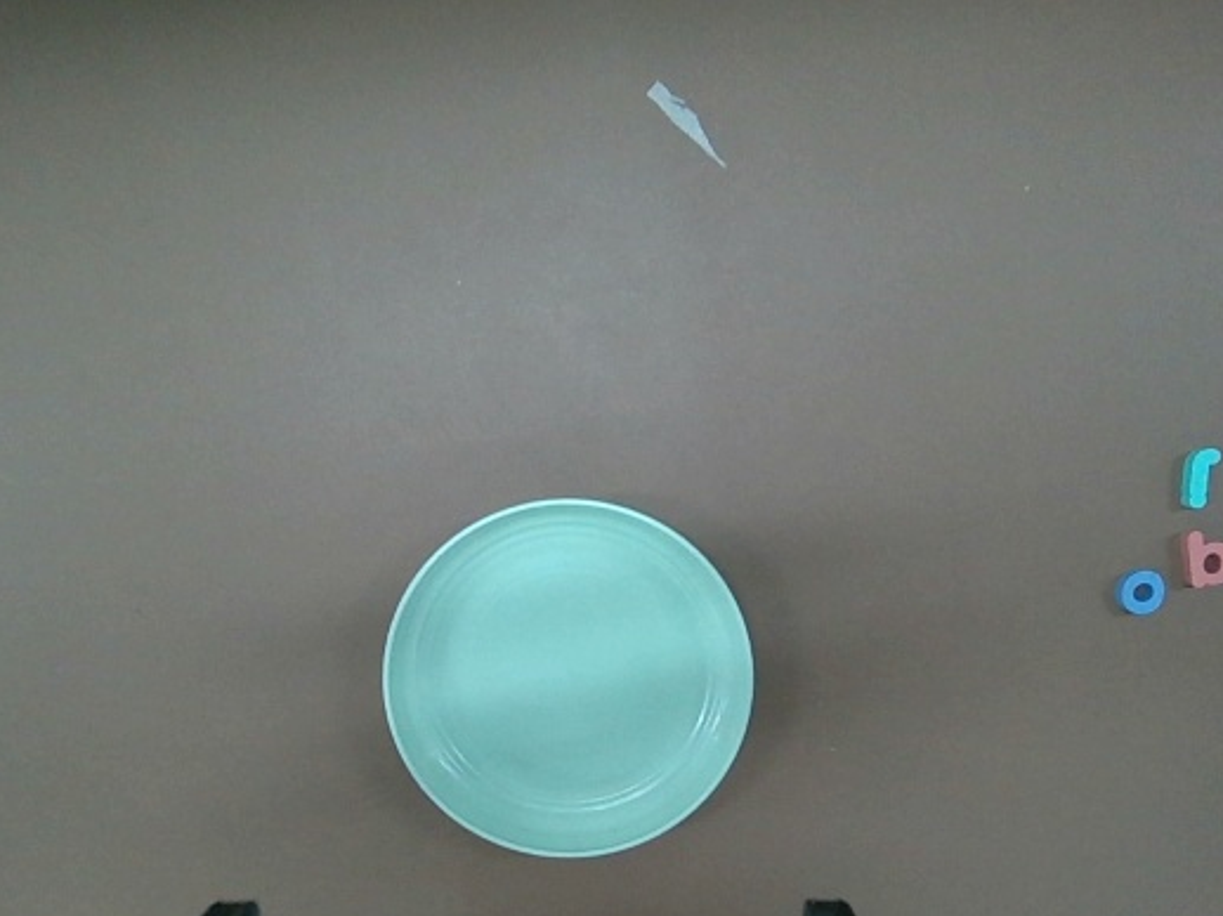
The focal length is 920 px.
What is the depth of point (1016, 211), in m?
0.48
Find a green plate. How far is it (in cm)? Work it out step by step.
Location: (572, 657)
Edges: (386, 678), (751, 678)
Apparent span = 751 - 386 = 365 px
Actual span ≈ 19.8 cm
Depth = focal length × actual span / apparent span = 920 × 19.8 / 365 = 49.9 cm
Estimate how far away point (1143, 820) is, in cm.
53.1
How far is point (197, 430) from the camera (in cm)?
49.3
